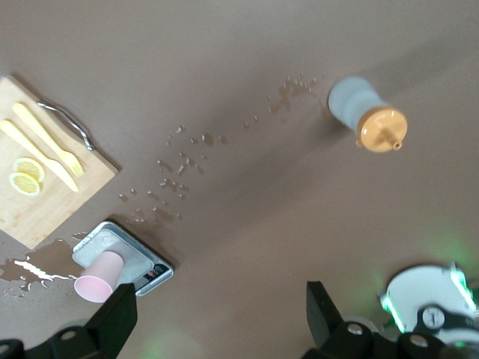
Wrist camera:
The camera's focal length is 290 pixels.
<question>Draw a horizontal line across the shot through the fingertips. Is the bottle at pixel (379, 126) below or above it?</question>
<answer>above</answer>
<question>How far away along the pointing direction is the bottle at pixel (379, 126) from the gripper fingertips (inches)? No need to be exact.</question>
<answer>7 inches</answer>
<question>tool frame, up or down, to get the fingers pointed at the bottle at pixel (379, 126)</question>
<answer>up</answer>
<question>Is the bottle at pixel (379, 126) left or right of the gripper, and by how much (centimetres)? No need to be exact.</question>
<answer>17 centimetres to the right</answer>
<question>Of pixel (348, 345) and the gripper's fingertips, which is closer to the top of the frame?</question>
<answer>the gripper's fingertips</answer>
